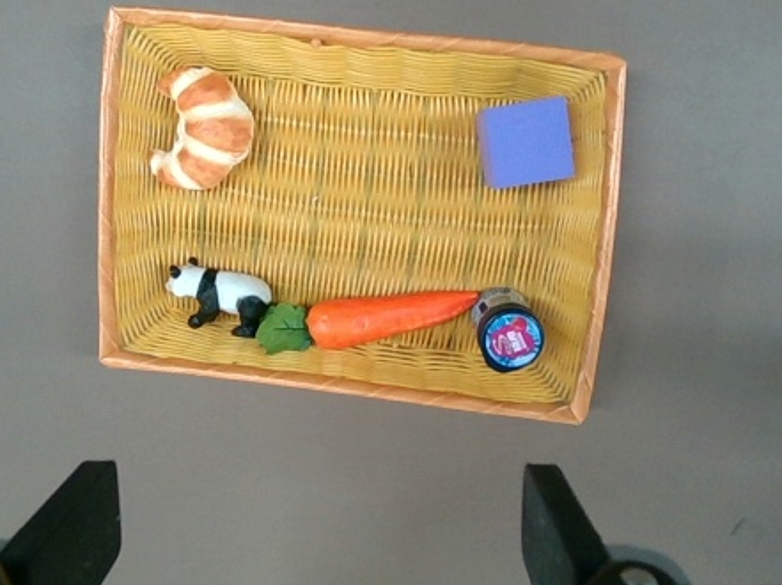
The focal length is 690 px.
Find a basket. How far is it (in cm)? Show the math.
Location: (360, 197)
Edges: (100, 186), (611, 240)
Size in the image = √((611 − 100)² + (240 − 186)²) = 514 px
Physical size ≈ 39.6 cm
Distance = focal length × physical size / size in the image = 690 × 39.6 / 514 = 53.2 cm
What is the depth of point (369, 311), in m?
0.567
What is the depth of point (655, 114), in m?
0.562
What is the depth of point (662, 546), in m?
0.606
